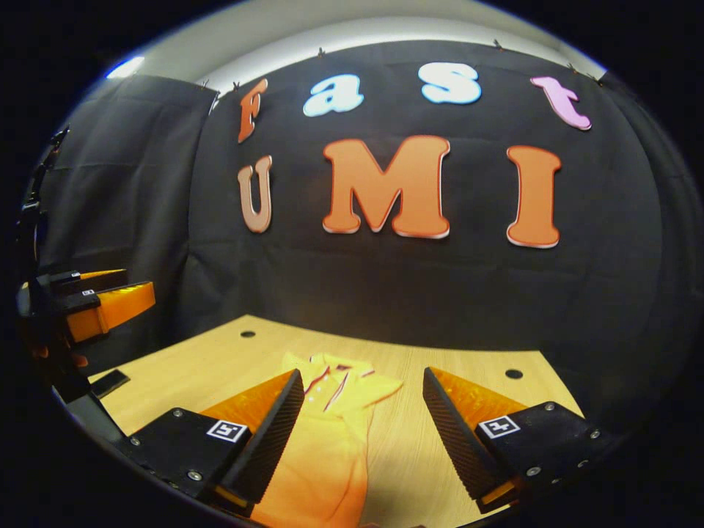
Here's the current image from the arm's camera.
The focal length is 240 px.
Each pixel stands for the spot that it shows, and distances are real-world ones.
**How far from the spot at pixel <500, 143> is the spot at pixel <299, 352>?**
889mm.

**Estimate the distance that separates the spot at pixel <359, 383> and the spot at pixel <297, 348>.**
265mm.

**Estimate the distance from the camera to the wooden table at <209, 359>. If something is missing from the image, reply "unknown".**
543mm.

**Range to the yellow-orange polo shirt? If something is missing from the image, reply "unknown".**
312mm.

